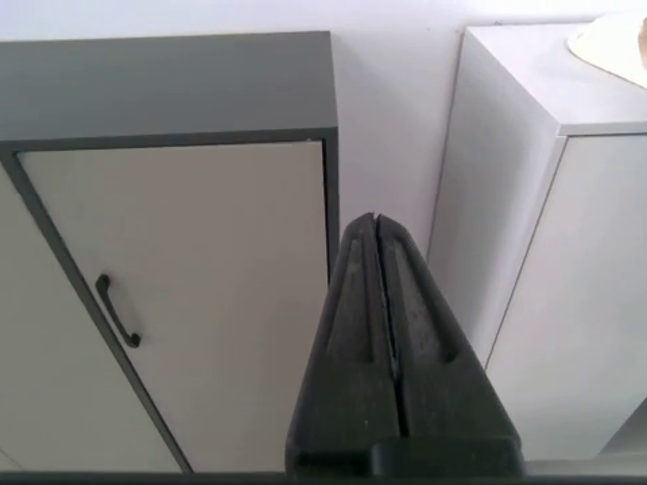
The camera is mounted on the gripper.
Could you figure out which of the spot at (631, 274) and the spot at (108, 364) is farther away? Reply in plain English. My answer is the spot at (108, 364).
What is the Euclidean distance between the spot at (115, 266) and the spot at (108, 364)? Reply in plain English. Close to 0.165 metres.
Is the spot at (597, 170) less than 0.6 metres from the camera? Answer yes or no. Yes.
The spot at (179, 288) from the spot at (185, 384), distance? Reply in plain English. 0.173 metres or so.
